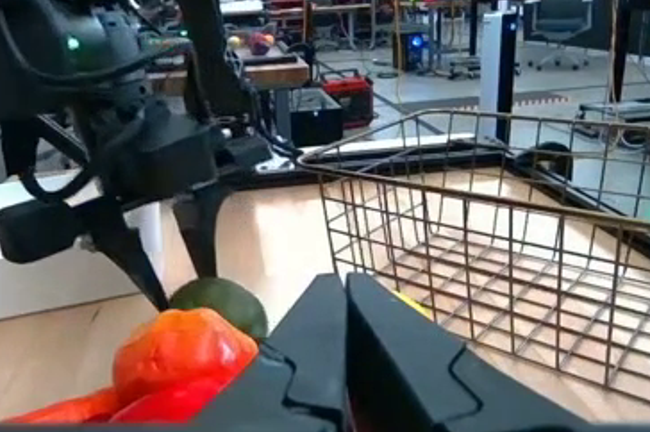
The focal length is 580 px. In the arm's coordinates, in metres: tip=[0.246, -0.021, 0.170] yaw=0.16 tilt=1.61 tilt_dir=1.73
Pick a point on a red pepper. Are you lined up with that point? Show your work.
Red pepper: at (170, 406)
Spot straight below the gripper: below the image
Offset right in the image: about -0.067 m
Offset up in the image: about 0.115 m
Image right, in the arm's axes = (cos(yaw), sin(yaw)) = (cos(0.16), sin(0.16)) = (0.987, 0.159)
Image up, in the arm's axes = (-sin(yaw), cos(yaw)) = (-0.159, 0.987)
Move = offset right * image right + offset up * image up = -0.067 * (0.987, 0.159) + 0.115 * (-0.159, 0.987) = (-0.084, 0.103) m
New position = tip + move = (0.246, -0.021) + (-0.084, 0.103) = (0.162, 0.082) m
Distance to move = sqrt((-0.084)^2 + 0.103^2) = 0.133 m
Lined up (within 0.02 m)? 0.133 >= 0.02, so no
